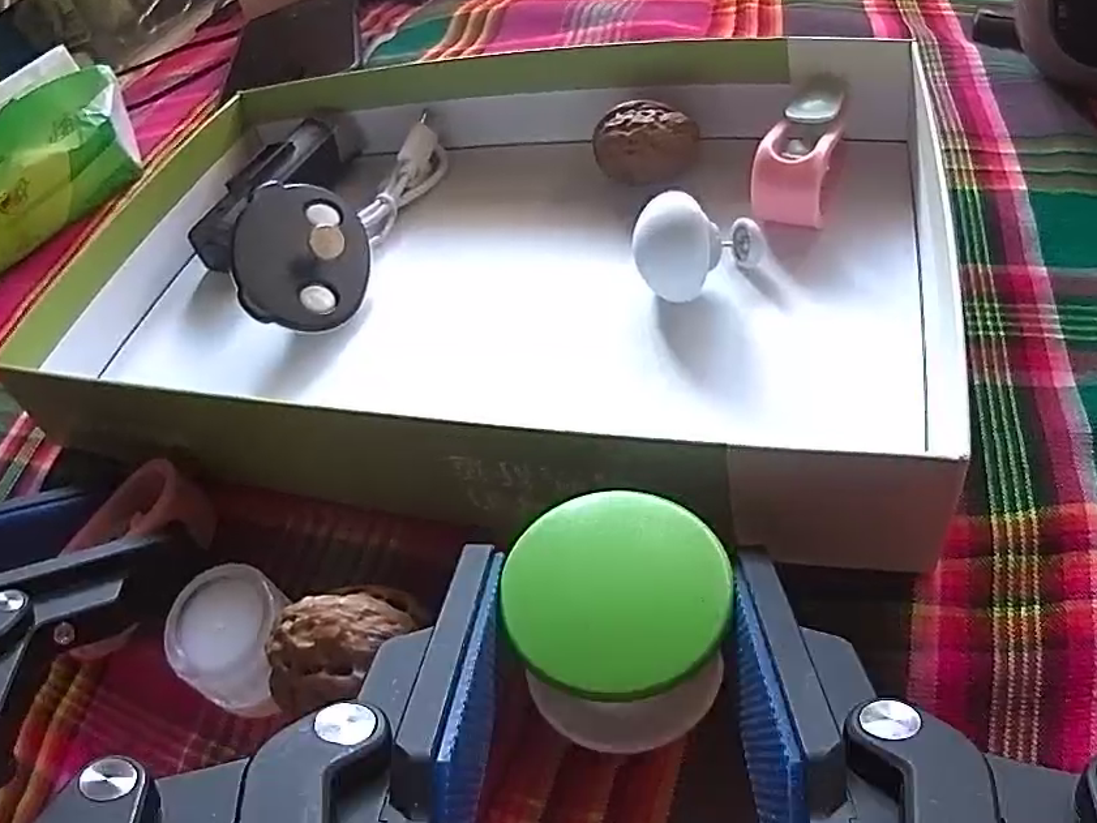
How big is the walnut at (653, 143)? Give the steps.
Actual span ≈ 3.0 cm
Edge pixels: (592, 143), (699, 143)
Span in the image = 699 - 592 = 107 px
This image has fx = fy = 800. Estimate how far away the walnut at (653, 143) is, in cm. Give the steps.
Distance = focal length * actual span / span in the image = 800 * 3.0 / 107 = 22.4 cm
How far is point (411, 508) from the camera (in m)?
0.16
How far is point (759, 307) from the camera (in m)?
0.19
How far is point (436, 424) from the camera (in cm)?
13.2
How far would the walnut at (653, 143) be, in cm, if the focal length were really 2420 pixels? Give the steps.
Distance = focal length * actual span / span in the image = 2420 * 3.0 / 107 = 67.9 cm
